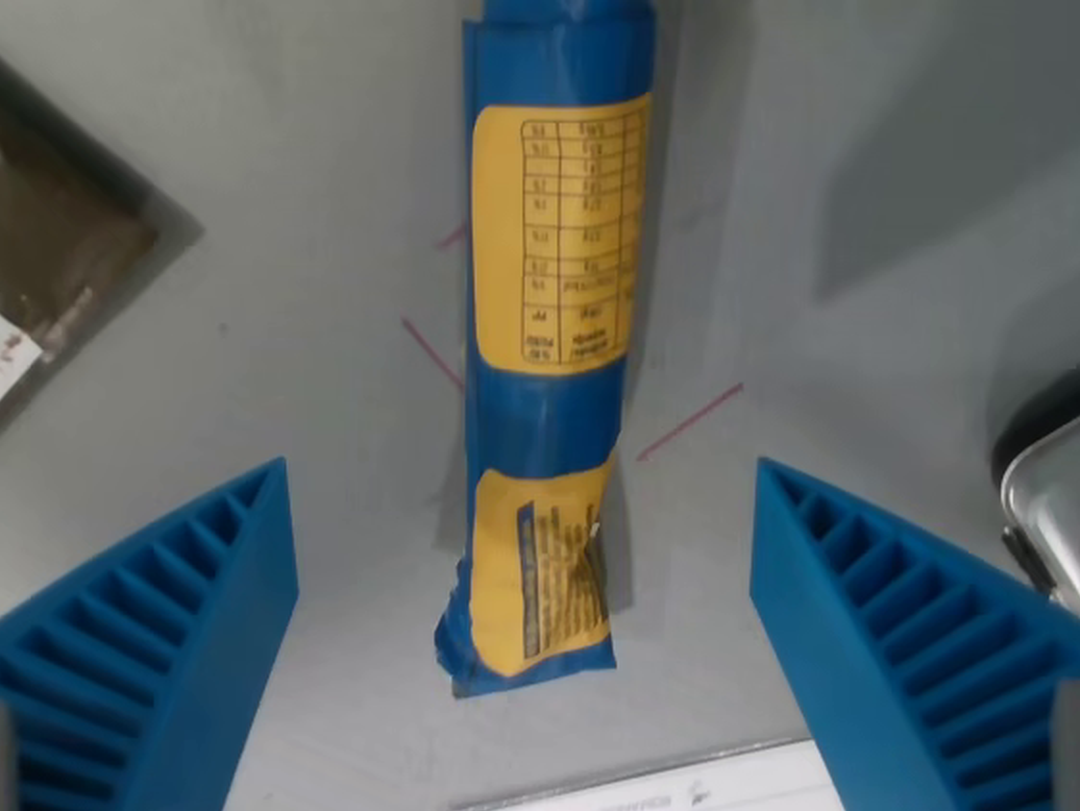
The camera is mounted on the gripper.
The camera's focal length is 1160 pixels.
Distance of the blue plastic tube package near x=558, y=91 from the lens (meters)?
0.201
